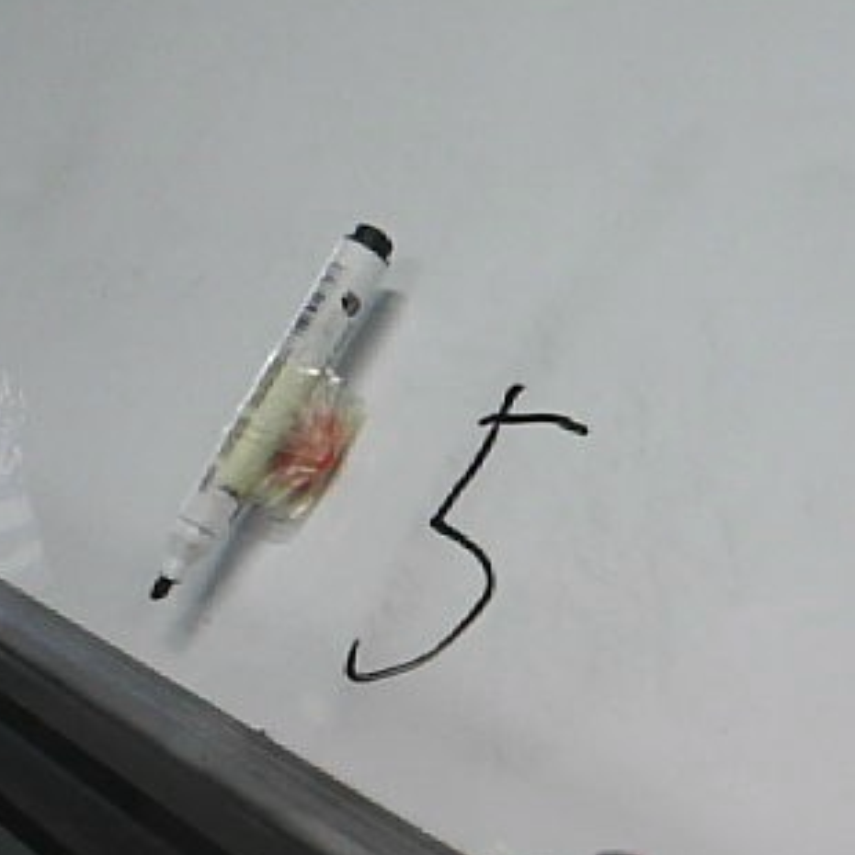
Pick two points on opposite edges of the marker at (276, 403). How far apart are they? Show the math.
Physical span ≈ 13.6 cm
Edge pixels: (161, 597), (379, 232)
Apparent span = √((379 - 161)² + (597 - 232)²) = 425 px
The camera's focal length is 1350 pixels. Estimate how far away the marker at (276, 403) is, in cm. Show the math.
Distance = focal length · physical span / apparent span = 1350 · 13.6 / 425 = 43.2 cm
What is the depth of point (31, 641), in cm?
46.1
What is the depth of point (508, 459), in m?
0.384
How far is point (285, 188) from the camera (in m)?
0.489
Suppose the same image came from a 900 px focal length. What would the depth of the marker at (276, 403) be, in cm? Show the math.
Distance = focal length · physical span / apparent span = 900 · 13.6 / 425 = 28.8 cm
